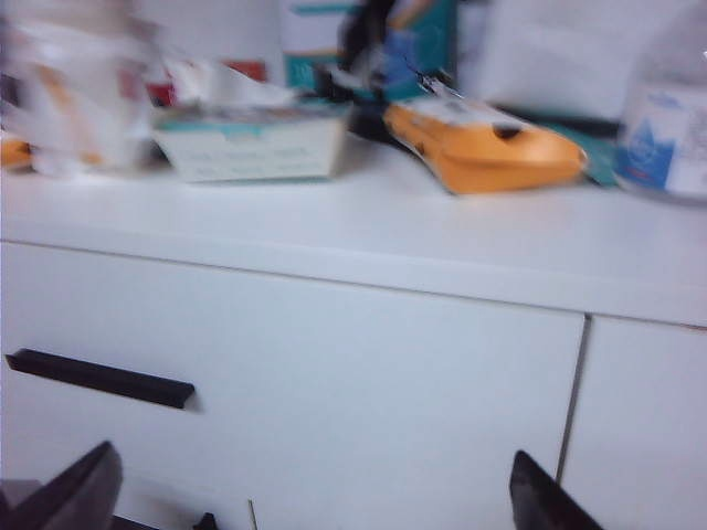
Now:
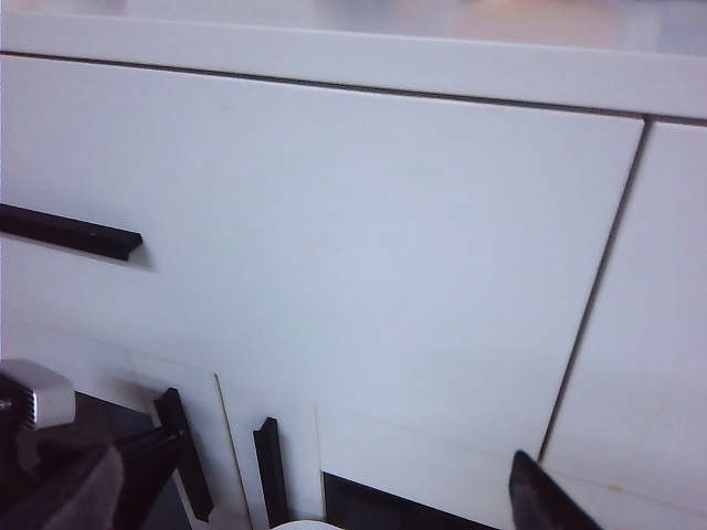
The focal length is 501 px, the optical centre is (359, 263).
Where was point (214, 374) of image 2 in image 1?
[249, 501]
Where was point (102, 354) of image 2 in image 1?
[145, 484]
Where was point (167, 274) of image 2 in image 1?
[213, 416]
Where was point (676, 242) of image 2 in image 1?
[624, 398]
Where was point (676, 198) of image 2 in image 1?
[618, 367]
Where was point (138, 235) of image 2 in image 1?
[191, 385]
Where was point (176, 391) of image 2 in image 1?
[211, 515]
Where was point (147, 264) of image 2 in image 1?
[199, 410]
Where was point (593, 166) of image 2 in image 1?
[554, 345]
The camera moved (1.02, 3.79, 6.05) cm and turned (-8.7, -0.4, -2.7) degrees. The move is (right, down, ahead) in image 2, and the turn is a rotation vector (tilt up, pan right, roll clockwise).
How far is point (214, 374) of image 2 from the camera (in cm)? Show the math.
Same point in image 1: (249, 501)
Lens distortion: small
Without the rotation = (249, 501) rotated by (8.7, 0.4, 2.7) degrees = (250, 408)
Shift in x = 250 - 214 = 36 px
Pixels from centre = 250 - 359 = -109 px
Depth = (focal length × move right - pixels from centre × move ahead) / shift = (501 × 1.02 - (-109) × 6.05) / 36 = (511.02 - (-659.45)) / 36 = 1170.47 / 36 = 32.5 cm
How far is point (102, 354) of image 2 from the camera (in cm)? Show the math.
Same point in image 1: (145, 484)
Lens distortion: small
Without the rotation = (145, 484) rotated by (8.7, 0.4, 2.7) degrees = (152, 388)
Shift in x = 152 - 102 = 50 px
Pixels from centre = 152 - 359 = -207 px
Depth = (focal length × move right - pixels from centre × move ahead) / shift = (501 × 1.02 - (-207) × 6.05) / 50 = (511.02 - (-1252.35)) / 50 = 1763.37 / 50 = 35.3 cm
